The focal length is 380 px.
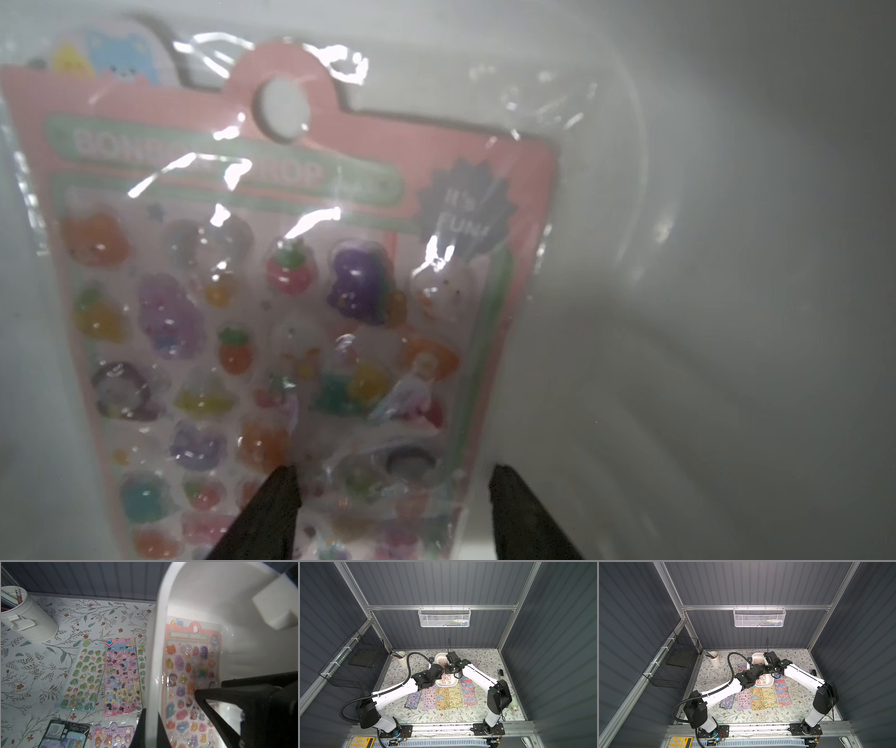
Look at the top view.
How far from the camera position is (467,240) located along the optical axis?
81mm

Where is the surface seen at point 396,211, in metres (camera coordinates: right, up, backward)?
(-0.011, 0.013, -0.076)

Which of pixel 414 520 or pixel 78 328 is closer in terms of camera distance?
pixel 78 328

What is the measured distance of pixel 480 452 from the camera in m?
0.10

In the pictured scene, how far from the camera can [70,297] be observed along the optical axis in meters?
0.07

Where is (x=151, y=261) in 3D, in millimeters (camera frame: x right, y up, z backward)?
(-61, 4, -70)

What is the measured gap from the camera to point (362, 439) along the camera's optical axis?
0.10m

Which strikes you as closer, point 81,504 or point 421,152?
point 421,152

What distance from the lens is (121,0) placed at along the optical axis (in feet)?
0.18

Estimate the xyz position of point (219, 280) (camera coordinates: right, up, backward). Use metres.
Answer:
(-0.049, 0.000, -0.075)

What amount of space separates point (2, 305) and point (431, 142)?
3.90 inches

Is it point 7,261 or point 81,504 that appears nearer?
point 7,261

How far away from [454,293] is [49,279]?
0.09 metres

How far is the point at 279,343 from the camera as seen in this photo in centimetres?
8.3

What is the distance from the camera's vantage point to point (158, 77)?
2.28 inches

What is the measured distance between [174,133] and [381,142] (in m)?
0.04

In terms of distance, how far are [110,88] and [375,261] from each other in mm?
55

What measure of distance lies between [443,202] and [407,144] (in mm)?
13

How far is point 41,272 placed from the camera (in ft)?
0.22

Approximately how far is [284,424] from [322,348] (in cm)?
2.3

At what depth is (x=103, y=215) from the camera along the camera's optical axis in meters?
0.06
